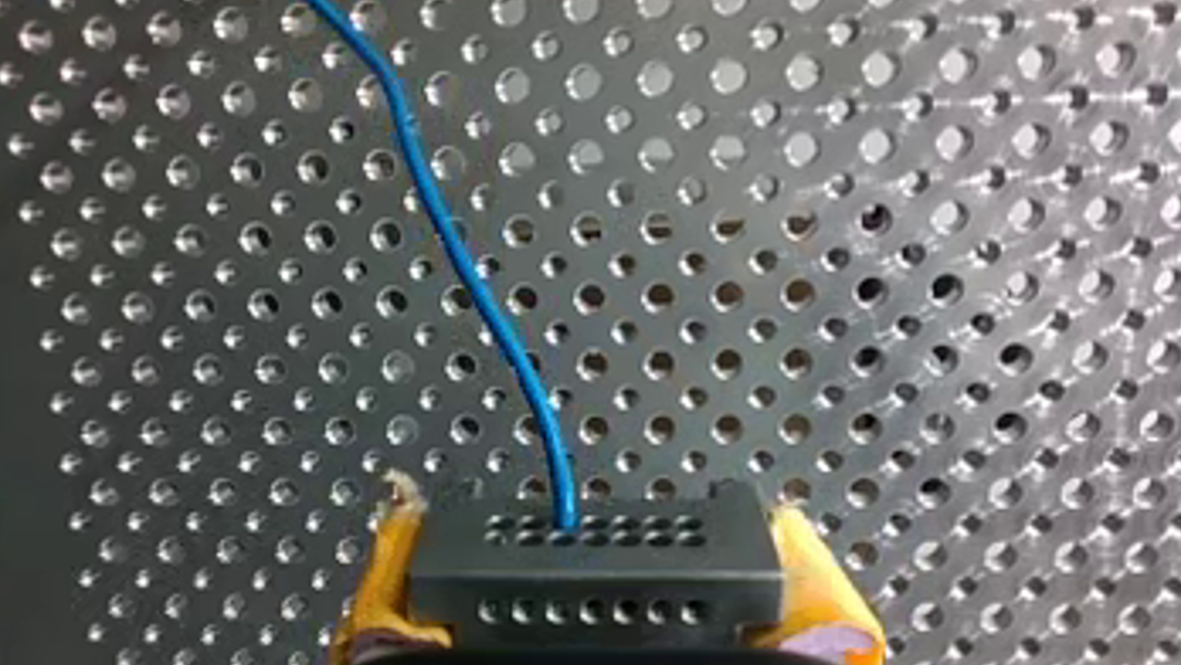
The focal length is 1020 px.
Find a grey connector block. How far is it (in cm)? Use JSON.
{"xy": [660, 578], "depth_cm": 10.7}
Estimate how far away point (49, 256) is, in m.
0.314
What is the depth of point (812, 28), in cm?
27.5
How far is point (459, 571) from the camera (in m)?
0.109
